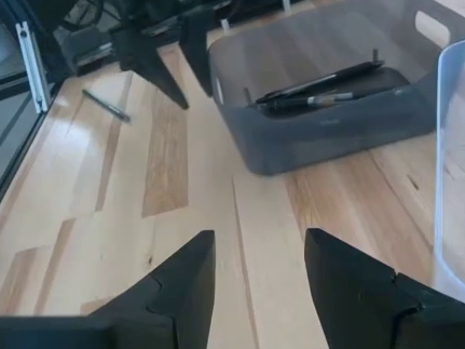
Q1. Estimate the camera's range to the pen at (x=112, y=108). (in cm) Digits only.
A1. 49.9

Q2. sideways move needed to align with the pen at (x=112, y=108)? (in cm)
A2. left: 17.5

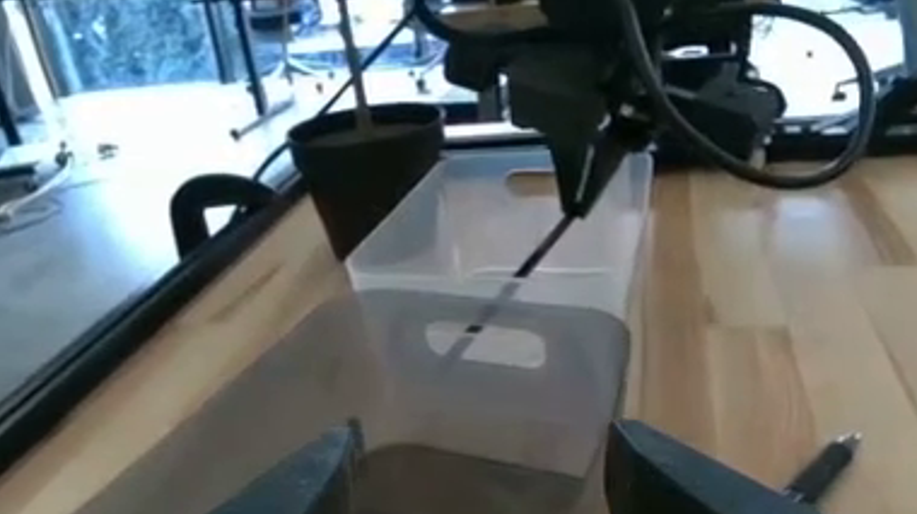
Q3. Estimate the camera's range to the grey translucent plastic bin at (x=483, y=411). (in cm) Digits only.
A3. 36.5

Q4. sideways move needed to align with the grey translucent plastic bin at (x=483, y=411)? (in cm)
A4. right: 2.7

